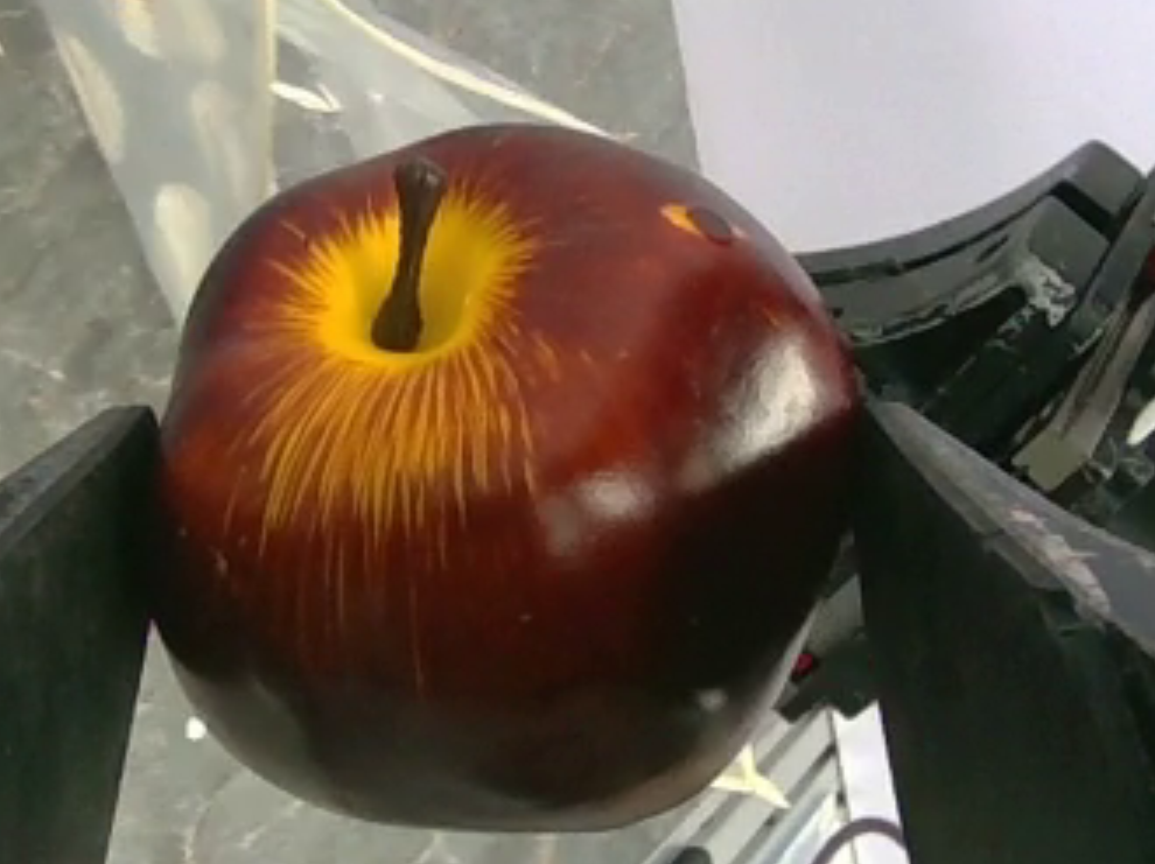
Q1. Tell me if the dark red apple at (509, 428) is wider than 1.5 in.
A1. yes

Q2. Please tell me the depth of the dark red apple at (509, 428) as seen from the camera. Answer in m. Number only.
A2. 0.112

